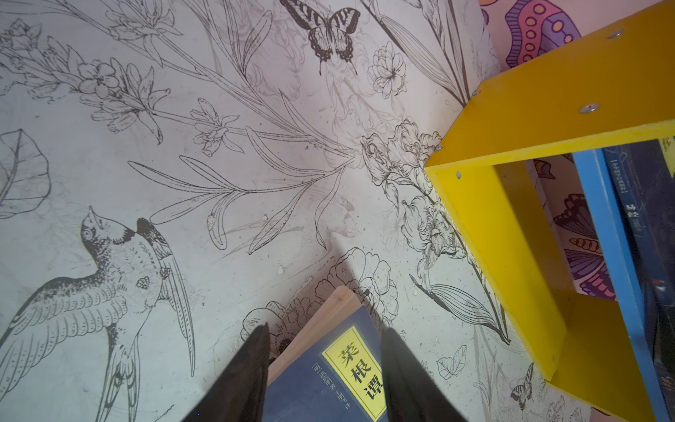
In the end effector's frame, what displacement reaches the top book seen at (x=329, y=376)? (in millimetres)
right by 5, down by 106, forward by 48

